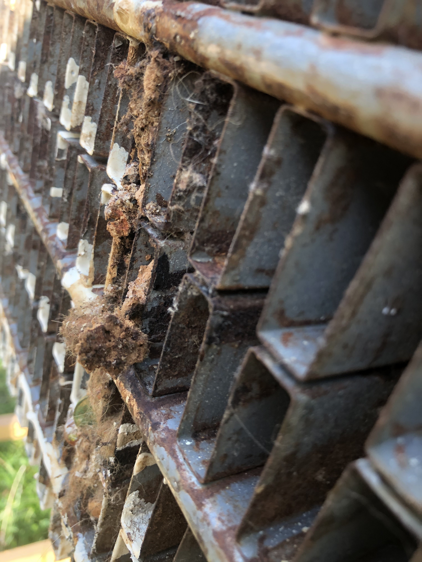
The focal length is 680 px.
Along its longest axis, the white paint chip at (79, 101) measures 24 mm.
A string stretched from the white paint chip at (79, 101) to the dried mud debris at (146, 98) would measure 112 mm.
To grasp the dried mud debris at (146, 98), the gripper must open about 15 mm.
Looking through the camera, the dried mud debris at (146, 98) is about 223 mm away.
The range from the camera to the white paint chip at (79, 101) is 324 mm.
